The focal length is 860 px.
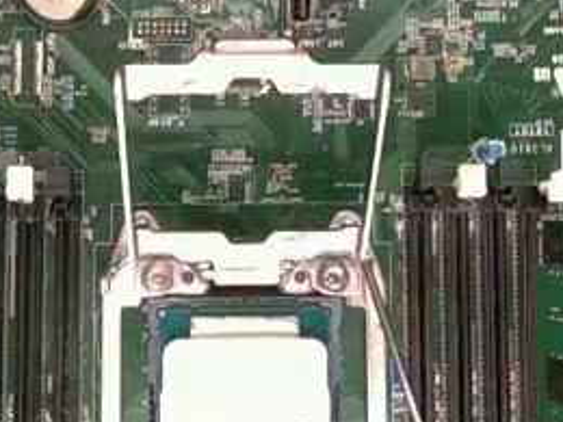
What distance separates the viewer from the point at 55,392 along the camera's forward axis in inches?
8.94

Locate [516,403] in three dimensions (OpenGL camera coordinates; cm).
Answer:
(6.2, -5.0, -23.7)

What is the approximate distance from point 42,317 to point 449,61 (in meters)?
0.131

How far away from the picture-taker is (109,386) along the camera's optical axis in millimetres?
229

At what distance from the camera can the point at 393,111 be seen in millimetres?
238

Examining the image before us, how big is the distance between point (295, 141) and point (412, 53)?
1.61 inches

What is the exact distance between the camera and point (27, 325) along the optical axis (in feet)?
0.742

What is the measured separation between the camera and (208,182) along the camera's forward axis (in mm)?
233

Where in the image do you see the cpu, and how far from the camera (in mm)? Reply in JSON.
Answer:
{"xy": [230, 397], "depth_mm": 226}

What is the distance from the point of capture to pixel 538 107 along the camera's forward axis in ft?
0.793

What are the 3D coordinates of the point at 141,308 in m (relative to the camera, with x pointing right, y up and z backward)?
(-0.037, -0.026, -0.230)

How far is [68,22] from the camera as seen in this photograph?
227mm

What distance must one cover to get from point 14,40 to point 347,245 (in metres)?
0.107

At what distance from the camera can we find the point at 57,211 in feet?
0.711

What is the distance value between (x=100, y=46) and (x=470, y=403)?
13.8cm
